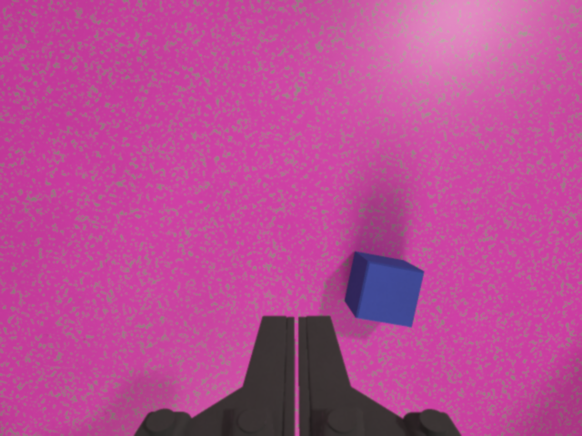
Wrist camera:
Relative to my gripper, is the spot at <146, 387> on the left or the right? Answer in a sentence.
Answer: Pretty sure it's left.
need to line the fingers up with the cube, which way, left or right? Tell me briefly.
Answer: The cube? right.
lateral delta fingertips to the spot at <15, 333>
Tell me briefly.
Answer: Maybe 13.6 cm to the left.
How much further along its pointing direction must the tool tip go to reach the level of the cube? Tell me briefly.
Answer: 6.5 cm ahead.
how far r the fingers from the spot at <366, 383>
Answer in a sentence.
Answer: The spot at <366, 383> is 12.1 cm away.
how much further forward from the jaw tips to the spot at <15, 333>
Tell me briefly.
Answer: Still 7.1 cm.
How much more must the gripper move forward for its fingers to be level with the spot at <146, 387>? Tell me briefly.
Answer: About 6.8 cm along the axis.
